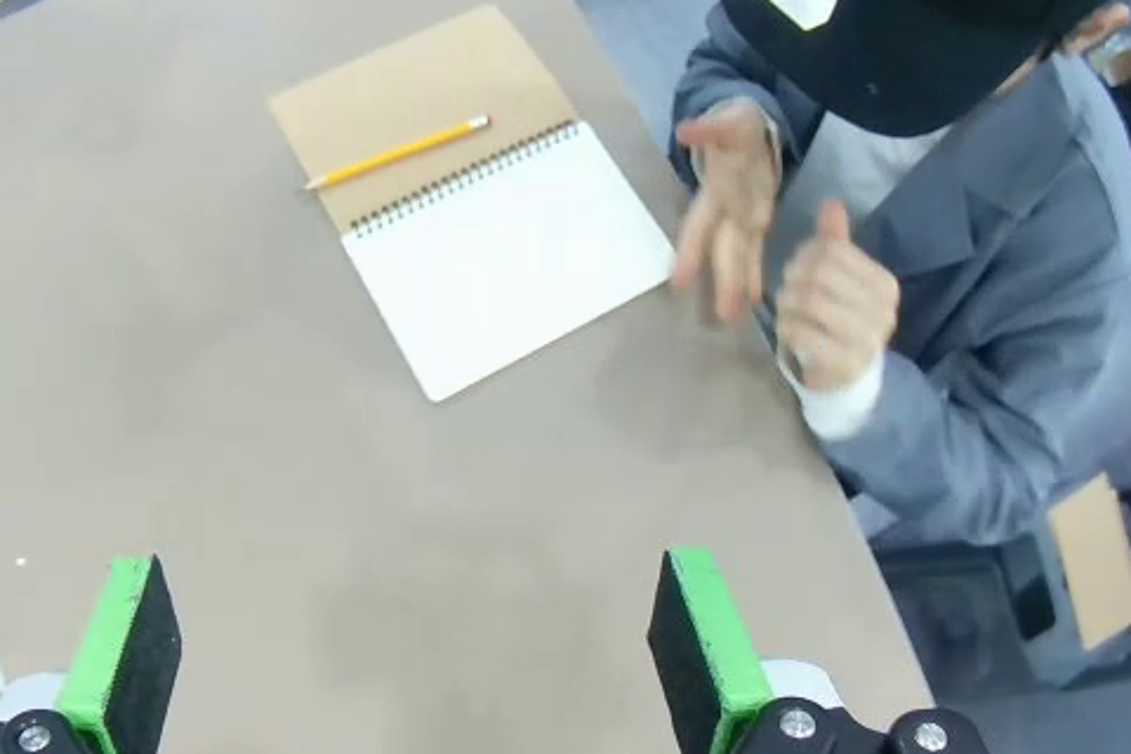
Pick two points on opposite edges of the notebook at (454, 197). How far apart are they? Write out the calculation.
Physical size ≈ 20.5 cm
Edges: (350, 255), (585, 125)
Apparent size = √((585 - 350)² + (255 - 125)²) = 269 px
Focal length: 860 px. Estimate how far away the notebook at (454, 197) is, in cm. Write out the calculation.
Depth = focal length · physical size / apparent size = 860 · 20.5 / 269 = 65.5 cm
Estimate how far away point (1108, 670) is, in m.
1.248
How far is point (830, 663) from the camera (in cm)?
53.1
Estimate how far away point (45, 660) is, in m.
0.507
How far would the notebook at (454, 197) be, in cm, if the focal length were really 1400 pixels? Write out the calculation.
Depth = focal length · physical size / apparent size = 1400 · 20.5 / 269 = 106.7 cm
